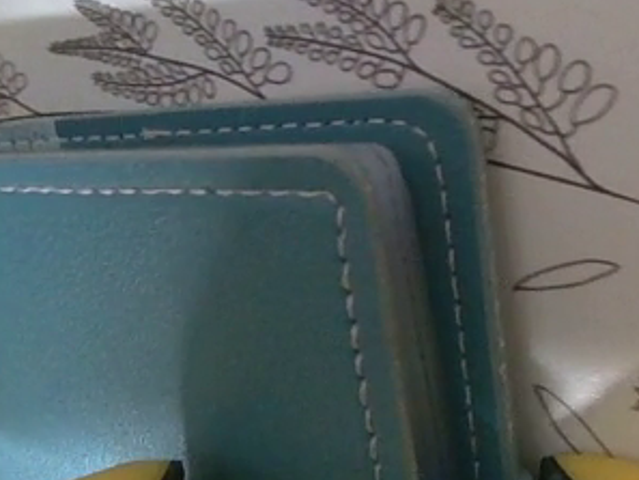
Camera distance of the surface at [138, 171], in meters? 0.081 m.
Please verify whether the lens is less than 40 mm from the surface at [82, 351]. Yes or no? No.
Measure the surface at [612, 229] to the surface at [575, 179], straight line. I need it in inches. 0.2 in.
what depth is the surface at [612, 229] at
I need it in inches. 3.1 in.
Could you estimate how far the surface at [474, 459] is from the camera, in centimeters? 8.5 cm.
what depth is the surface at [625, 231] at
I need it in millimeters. 79 mm.
